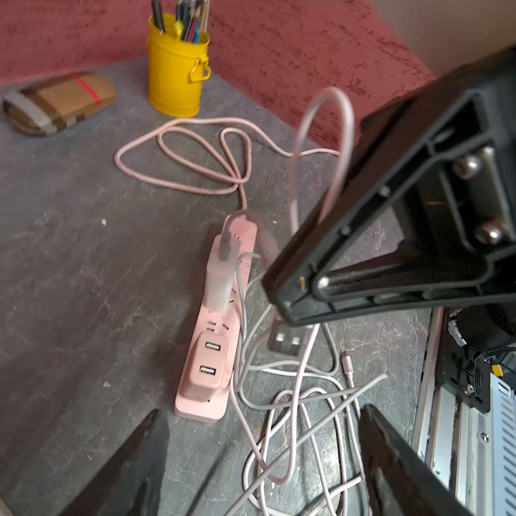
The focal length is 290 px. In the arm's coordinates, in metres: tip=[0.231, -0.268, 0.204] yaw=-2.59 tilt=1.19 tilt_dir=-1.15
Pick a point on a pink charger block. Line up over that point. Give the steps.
Pink charger block: pixel (207, 364)
Where the gripper would land: (189, 478)
Gap right in the image ≈ -0.005 m, after correcting for the viewing angle (in raw pixels, the point is right of the landing spot)
Gap up in the image ≈ 0.062 m
Image right, in the arm's axes = (cos(yaw), sin(yaw)) = (cos(-2.59), sin(-2.59)) = (-0.852, -0.524)
Image up, in the arm's axes = (-sin(yaw), cos(yaw)) = (0.524, -0.852)
Move = gap right × image right + gap up × image up = -0.005 × (-0.852, -0.524) + 0.062 × (0.524, -0.852) = (0.037, -0.050) m
New position = tip + move = (0.231, -0.268) + (0.037, -0.050) = (0.268, -0.318) m
Length of the move = √(0.037² + (-0.050)²) = 0.062 m
Lined up already (within 0.02 m)? 0.062 ≥ 0.02, so no
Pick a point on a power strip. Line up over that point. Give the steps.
Power strip: pixel (227, 322)
Where the gripper would land: (189, 478)
Gap right in the image ≈ 0.016 m
Gap up in the image ≈ 0.121 m
Image right, in the arm's axes = (cos(yaw), sin(yaw)) = (cos(-2.59), sin(-2.59)) = (-0.852, -0.524)
Image up, in the arm's axes = (-sin(yaw), cos(yaw)) = (0.524, -0.852)
Move = gap right × image right + gap up × image up = 0.016 × (-0.852, -0.524) + 0.121 × (0.524, -0.852) = (0.050, -0.111) m
New position = tip + move = (0.231, -0.268) + (0.050, -0.111) = (0.281, -0.379) m
Length of the move = √(0.050² + (-0.111)²) = 0.122 m
Lined up already (within 0.02 m)? 0.122 ≥ 0.02, so no
